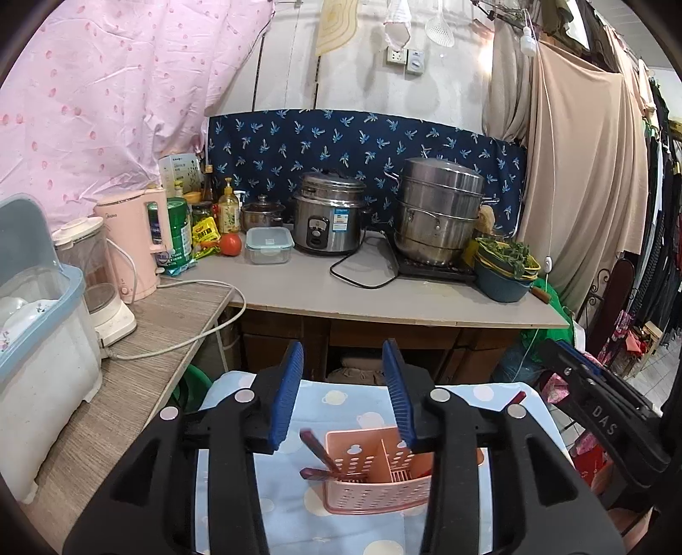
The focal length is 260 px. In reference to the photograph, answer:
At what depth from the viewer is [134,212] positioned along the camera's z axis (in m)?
0.43

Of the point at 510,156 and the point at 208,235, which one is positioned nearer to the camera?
the point at 208,235

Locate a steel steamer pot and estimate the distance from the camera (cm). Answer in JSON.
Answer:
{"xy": [439, 214], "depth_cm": 72.4}

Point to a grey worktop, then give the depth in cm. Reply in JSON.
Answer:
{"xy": [383, 295], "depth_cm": 71.0}

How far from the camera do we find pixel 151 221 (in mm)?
538

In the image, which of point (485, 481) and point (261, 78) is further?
point (261, 78)

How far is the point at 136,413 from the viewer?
254 mm

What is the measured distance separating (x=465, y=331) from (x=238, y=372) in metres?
0.71

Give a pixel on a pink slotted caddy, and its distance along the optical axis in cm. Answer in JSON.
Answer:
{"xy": [375, 474], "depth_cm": 25.5}

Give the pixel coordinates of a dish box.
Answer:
[38, 363]

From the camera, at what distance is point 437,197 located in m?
0.71

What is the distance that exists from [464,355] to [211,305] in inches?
33.32

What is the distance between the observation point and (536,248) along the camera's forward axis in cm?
96.3

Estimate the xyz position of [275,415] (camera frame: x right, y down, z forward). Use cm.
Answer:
(-2.1, 4.4, 7.4)

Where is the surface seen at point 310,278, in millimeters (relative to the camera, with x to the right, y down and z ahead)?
(-89, 4, 748)

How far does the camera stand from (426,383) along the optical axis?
0.288ft

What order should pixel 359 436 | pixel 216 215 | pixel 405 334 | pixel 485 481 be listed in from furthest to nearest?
pixel 216 215, pixel 405 334, pixel 485 481, pixel 359 436

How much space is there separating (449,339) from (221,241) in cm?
83.4

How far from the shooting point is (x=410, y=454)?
0.28m

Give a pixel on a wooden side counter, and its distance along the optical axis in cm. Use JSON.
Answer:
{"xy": [140, 342], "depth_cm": 38.0}

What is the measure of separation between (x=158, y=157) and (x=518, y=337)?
1.57 metres

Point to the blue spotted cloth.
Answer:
[298,521]

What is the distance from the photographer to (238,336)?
0.82 metres
